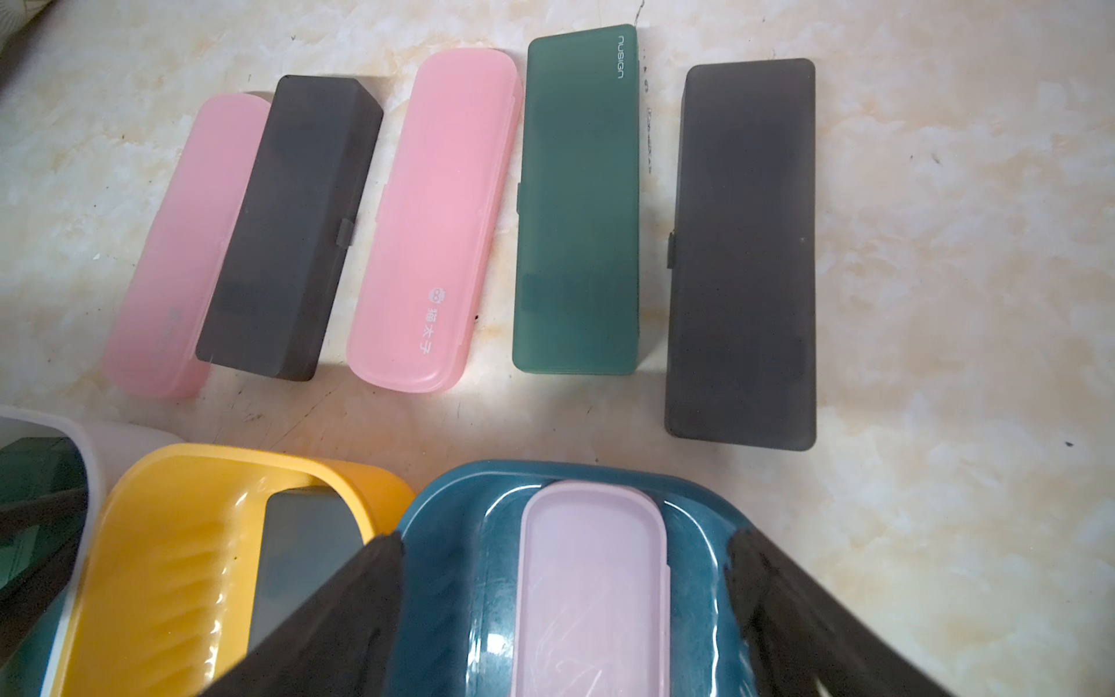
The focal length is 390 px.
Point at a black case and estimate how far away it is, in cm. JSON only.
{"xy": [292, 233], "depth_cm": 26.8}
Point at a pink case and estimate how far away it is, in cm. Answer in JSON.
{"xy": [439, 207], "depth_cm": 25.7}
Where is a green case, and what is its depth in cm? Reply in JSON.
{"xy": [578, 190], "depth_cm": 23.4}
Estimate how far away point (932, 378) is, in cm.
20.2
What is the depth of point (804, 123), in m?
0.214
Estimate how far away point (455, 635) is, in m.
0.216
